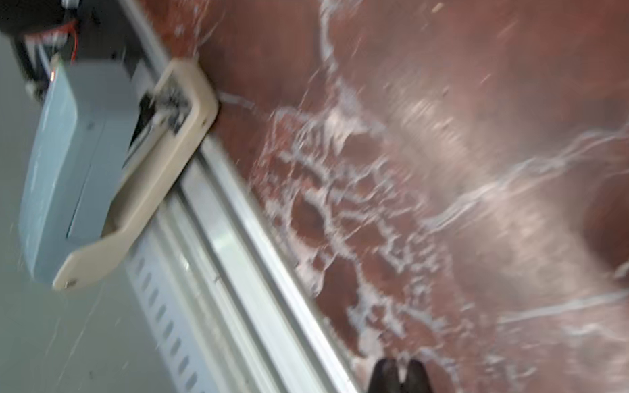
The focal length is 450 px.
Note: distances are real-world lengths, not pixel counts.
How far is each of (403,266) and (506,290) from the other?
4.2 cm

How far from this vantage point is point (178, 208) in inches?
11.54

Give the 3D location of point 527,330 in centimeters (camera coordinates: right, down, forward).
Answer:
(7.2, 4.2, 15.2)

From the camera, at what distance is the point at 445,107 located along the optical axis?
6.26 inches

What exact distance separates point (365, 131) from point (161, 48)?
0.161 meters

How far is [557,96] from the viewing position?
131mm

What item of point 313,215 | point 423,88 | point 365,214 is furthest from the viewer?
point 313,215

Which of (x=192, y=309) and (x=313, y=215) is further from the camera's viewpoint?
(x=192, y=309)

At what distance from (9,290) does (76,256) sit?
0.272 m

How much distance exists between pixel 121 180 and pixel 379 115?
0.160 m

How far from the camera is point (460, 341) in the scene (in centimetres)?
17.1

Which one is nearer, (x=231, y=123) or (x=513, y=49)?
(x=513, y=49)

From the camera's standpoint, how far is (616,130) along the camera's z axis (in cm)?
12.1

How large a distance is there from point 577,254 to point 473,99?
0.190 ft

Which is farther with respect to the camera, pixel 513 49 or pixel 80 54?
pixel 80 54

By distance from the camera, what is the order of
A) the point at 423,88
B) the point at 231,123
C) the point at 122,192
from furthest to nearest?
1. the point at 122,192
2. the point at 231,123
3. the point at 423,88

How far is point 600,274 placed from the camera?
0.132m

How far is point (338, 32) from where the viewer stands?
7.42 inches

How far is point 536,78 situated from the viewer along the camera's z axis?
13.4cm

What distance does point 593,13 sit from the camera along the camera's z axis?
118mm

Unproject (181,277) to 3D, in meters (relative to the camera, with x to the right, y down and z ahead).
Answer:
(-0.074, 0.041, 0.296)

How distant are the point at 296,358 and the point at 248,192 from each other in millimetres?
79

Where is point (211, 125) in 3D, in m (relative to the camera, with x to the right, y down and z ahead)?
(-0.054, -0.038, 0.260)
